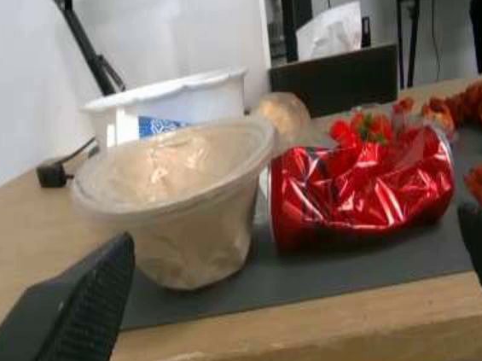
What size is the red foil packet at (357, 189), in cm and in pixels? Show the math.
True span ~ 12.5 cm
Edge pixels: (269, 204), (452, 173)
Span in the image = sqrt((452 - 269)**2 + (204 - 173)**2) = 186 px
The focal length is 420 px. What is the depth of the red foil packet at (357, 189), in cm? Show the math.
Depth = focal length * true span / span in the image = 420 * 12.5 / 186 = 28.2 cm
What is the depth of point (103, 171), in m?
0.330
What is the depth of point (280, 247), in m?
0.298
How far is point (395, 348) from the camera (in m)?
0.218
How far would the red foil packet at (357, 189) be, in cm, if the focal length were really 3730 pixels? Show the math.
Depth = focal length * true span / span in the image = 3730 * 12.5 / 186 = 250.7 cm
